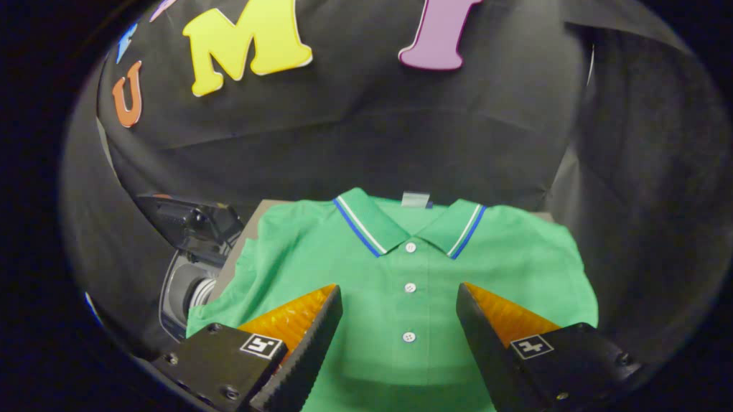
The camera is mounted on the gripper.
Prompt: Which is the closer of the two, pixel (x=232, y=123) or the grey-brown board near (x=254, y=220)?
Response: the grey-brown board near (x=254, y=220)

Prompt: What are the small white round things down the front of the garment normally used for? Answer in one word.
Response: Fastening

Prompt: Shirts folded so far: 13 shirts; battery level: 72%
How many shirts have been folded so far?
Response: 13 shirts

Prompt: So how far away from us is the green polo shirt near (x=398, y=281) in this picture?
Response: 6.5 inches

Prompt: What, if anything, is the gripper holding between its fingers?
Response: The gripper isn't holding anything between its fingers.

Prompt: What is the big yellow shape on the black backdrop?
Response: A letter M

